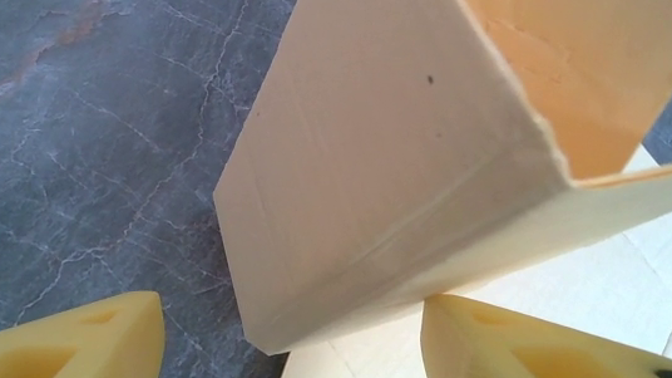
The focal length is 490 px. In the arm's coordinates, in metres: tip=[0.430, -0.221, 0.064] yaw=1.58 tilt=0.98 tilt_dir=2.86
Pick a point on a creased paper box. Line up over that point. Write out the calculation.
Creased paper box: pixel (485, 48)
Where the gripper would land: (292, 314)
Error right in the picture: about -0.004 m
Error up in the picture: about 0.018 m
Picture right, in the arm's axes = (cos(yaw), sin(yaw)) = (cos(1.58), sin(1.58)) = (-0.009, 1.000)
Picture up, in the arm's axes = (-sin(yaw), cos(yaw)) = (-1.000, -0.009)
Move = error right * picture right + error up * picture up = -0.004 * (-0.009, 1.000) + 0.018 * (-1.000, -0.009) = (-0.018, -0.004) m
Target = tip + move = (0.430, -0.221) + (-0.018, -0.004) = (0.412, -0.225) m
Length of the move = sqrt((-0.018)^2 + (-0.004)^2) = 0.018 m
Lined up to begin with (within 0.02 m)? 0.018 < 0.02, so yes
